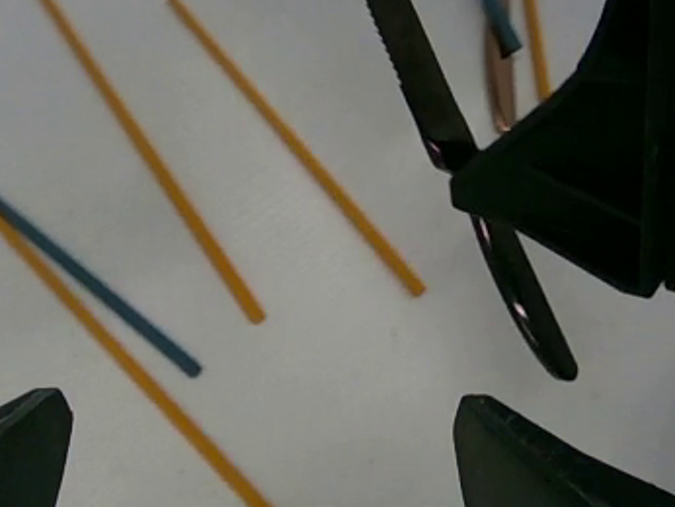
Straight-line distance, gripper fingertips to the knife @ (x=424, y=86), in centimetres? Roughly is fine.
15 cm
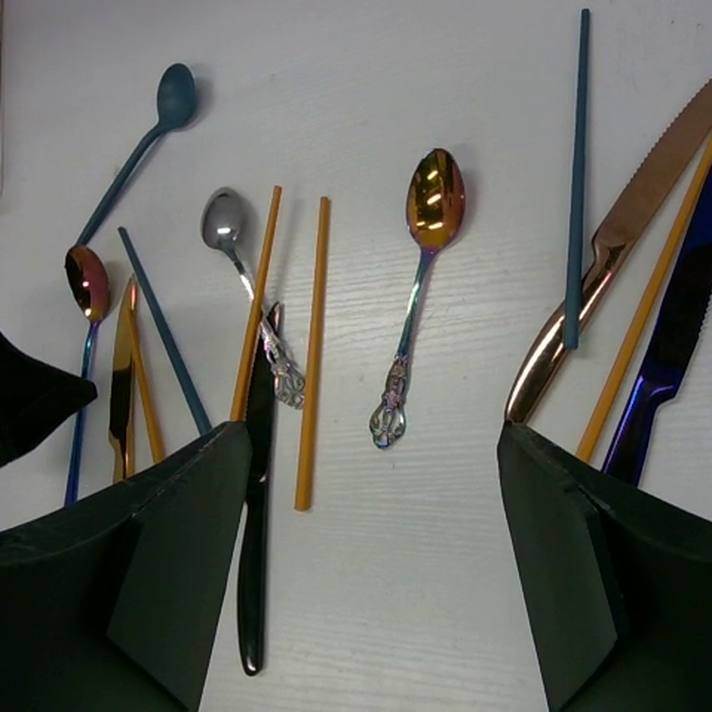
Straight-line distance, gripper fingertips to the copper knife @ (x=660, y=171), in centimetres? Roughly is fine.
22 cm
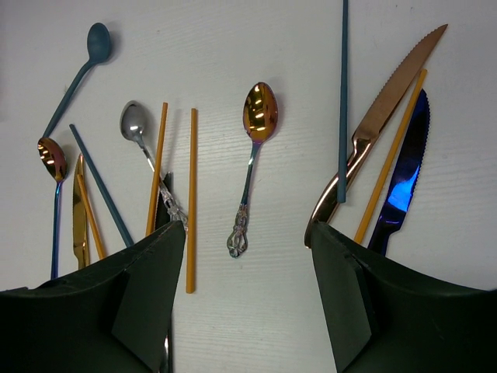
Straight-line distance, gripper fingertips to the silver spoon @ (x=133, y=116), in centimetres? Roughly is fine.
24 cm
